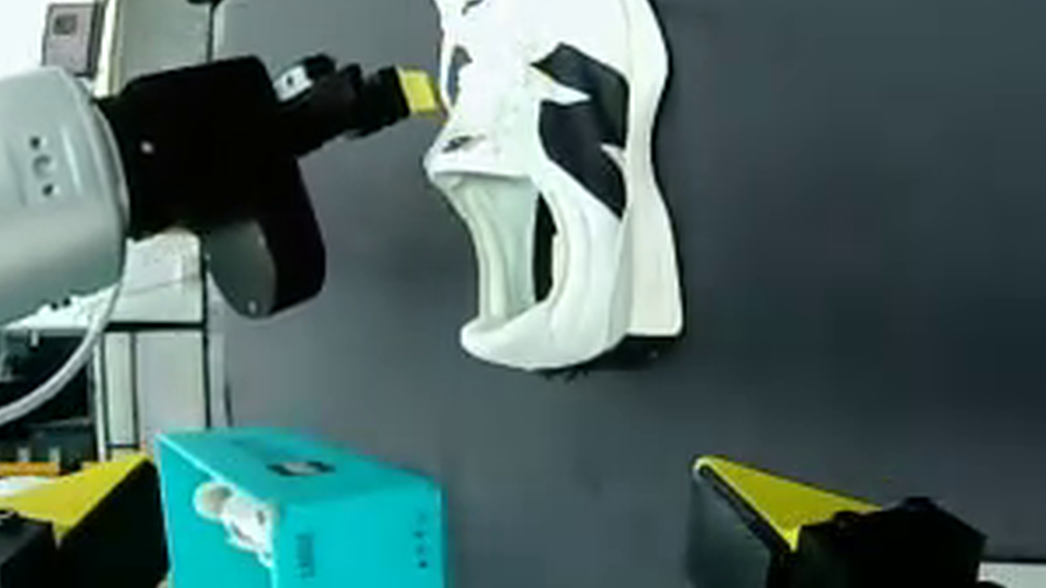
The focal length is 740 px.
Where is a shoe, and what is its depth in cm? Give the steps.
Pixel: (554, 61)
Edge pixels: (431, 150), (651, 137)
Apparent size = sqrt((651 - 431)**2 + (150 - 137)**2) = 220 px
True size ~ 12.9 cm
Distance from the camera = focal length * true size / apparent size = 740 * 12.9 / 220 = 43.4 cm
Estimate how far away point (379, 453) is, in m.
0.681
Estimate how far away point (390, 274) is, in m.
0.682
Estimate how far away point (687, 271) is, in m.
0.404
